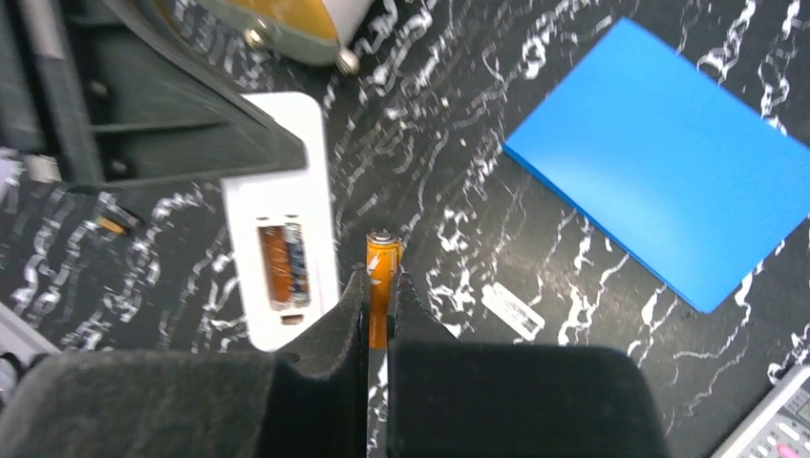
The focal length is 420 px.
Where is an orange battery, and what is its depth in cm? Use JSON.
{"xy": [271, 234], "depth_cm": 19.6}
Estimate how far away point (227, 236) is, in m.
0.459
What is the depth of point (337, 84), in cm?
45.9
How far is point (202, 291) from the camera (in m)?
0.456
